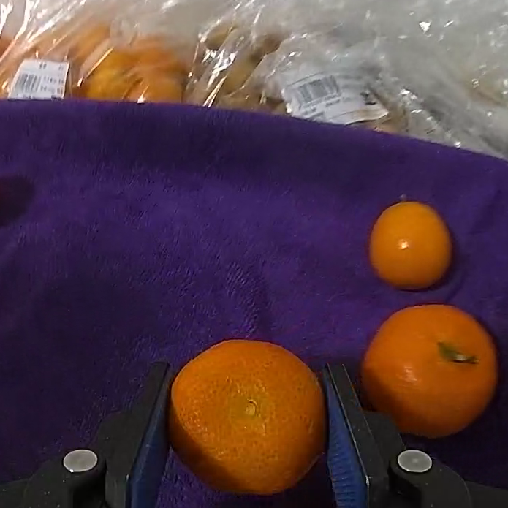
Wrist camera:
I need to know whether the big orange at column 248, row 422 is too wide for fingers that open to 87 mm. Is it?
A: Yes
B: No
B
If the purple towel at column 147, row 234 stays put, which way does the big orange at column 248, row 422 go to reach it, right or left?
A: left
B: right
A
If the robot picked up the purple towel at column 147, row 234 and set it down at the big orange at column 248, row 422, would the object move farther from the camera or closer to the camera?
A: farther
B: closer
B
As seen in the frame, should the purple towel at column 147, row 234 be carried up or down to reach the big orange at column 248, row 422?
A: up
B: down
B
